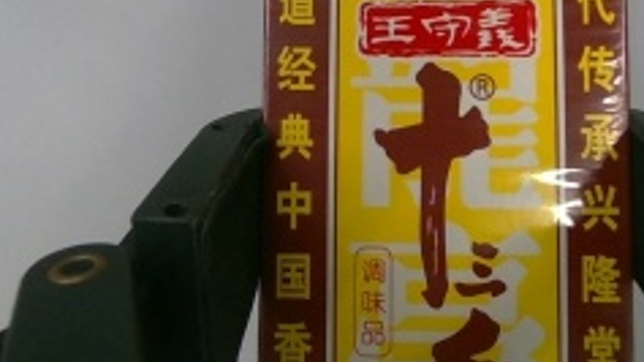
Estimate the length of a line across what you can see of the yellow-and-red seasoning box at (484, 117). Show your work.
True size ≈ 5.1 cm
Edges: (267, 117), (626, 117)
Size in the image = 626 - 267 = 359 px
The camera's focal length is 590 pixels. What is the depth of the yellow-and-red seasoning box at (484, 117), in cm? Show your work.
Distance = focal length · true size / size in the image = 590 · 5.1 / 359 = 8.4 cm
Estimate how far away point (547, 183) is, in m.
0.082
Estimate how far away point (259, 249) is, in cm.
8.4
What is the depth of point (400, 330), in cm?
8.2
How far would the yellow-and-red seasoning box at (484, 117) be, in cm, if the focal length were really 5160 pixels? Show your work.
Distance = focal length · true size / size in the image = 5160 · 5.1 / 359 = 73.3 cm
